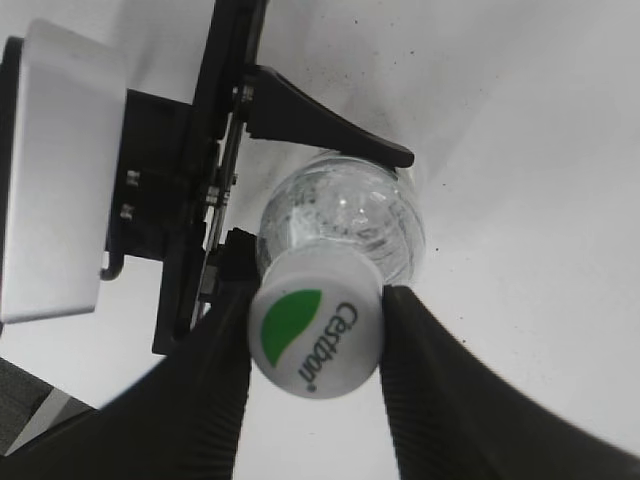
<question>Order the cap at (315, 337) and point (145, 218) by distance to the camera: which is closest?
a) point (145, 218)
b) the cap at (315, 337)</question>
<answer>b</answer>
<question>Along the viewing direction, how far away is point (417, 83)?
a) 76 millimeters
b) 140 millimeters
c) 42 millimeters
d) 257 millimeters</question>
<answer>d</answer>
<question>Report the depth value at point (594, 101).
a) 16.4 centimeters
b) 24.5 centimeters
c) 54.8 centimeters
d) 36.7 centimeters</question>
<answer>b</answer>
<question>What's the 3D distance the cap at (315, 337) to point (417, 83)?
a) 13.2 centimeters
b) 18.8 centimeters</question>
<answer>b</answer>
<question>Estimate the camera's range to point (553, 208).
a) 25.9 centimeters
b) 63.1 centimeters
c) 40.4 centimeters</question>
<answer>a</answer>
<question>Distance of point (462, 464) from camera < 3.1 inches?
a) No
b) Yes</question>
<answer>b</answer>
